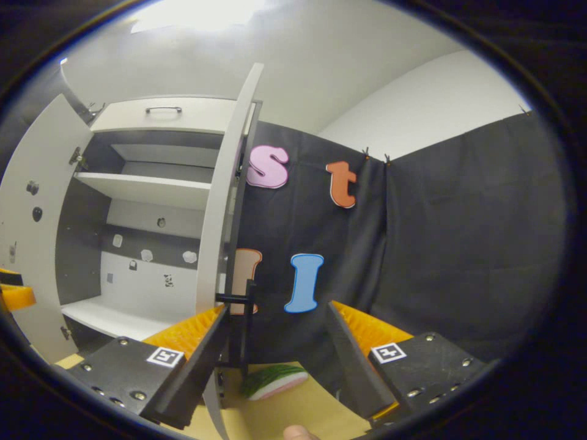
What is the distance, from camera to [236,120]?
0.530ft

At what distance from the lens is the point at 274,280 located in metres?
0.767

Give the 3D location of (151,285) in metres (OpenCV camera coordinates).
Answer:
(-0.500, 0.264, 0.531)

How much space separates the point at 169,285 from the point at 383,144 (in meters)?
1.513

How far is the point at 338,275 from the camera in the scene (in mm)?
854

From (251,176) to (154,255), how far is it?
1.711ft

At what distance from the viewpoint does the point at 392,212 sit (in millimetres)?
944

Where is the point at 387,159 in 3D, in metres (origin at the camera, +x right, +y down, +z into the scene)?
(0.583, -0.418, 1.061)

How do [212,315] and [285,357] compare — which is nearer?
[212,315]

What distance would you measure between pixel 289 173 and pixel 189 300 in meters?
0.719

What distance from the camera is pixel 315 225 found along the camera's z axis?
0.843 metres

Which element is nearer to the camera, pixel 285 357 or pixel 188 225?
pixel 188 225

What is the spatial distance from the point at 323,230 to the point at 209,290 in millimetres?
751

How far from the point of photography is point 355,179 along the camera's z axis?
94.7 cm

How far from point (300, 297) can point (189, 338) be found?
0.782 meters

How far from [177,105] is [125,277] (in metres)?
0.678

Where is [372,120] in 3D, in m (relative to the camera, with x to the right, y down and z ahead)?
(0.668, -0.918, 1.330)

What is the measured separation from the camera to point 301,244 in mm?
815

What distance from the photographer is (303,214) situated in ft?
2.733

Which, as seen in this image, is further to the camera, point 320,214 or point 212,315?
point 320,214

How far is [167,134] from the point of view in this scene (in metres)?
0.384

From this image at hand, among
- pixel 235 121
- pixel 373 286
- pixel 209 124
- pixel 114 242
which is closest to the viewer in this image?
pixel 235 121

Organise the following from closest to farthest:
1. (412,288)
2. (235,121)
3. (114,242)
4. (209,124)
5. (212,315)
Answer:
1. (212,315)
2. (235,121)
3. (209,124)
4. (114,242)
5. (412,288)
